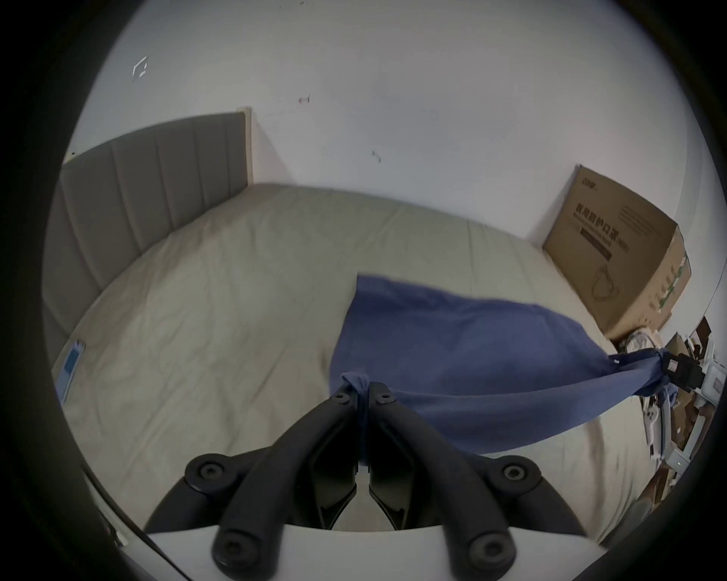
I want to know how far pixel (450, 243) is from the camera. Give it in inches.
23.8
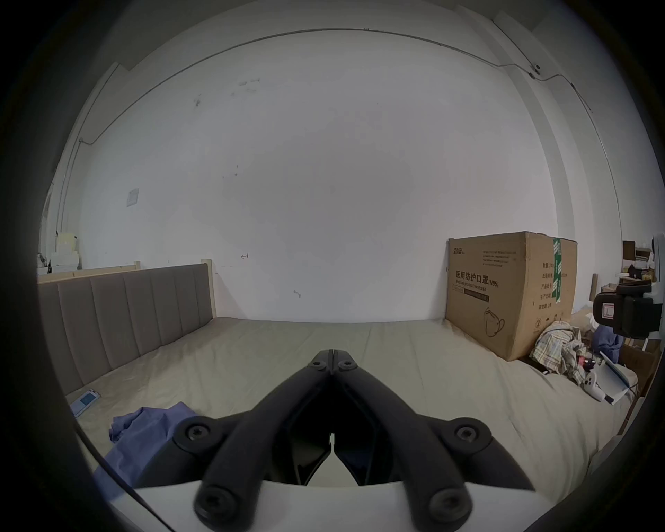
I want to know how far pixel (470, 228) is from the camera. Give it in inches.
41.5
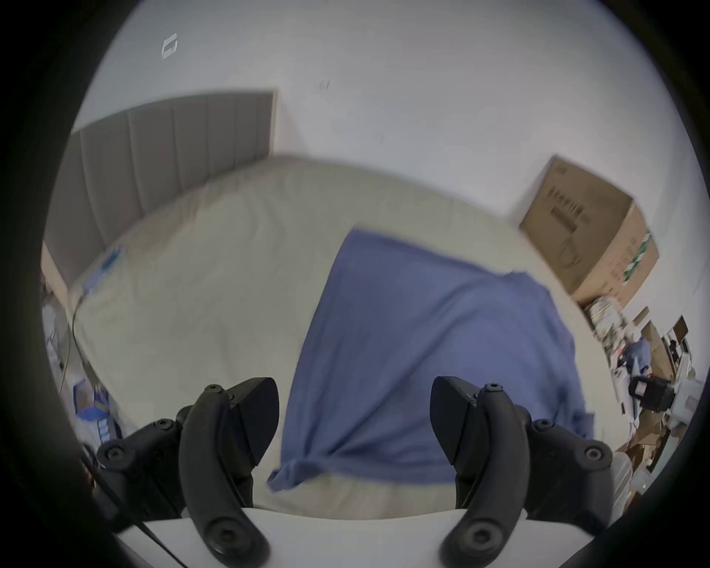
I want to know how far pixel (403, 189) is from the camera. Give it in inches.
31.3
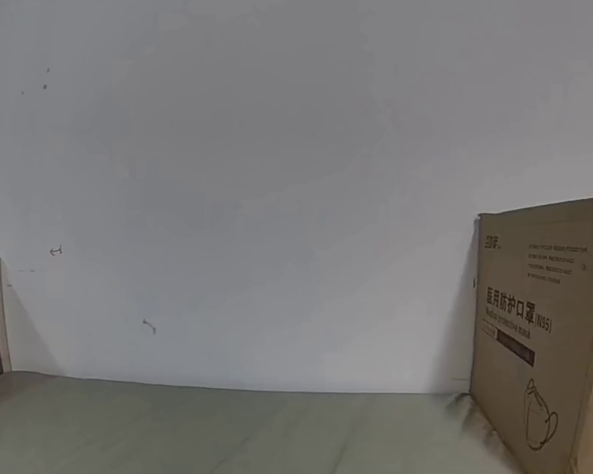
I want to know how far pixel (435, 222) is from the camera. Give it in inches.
42.5
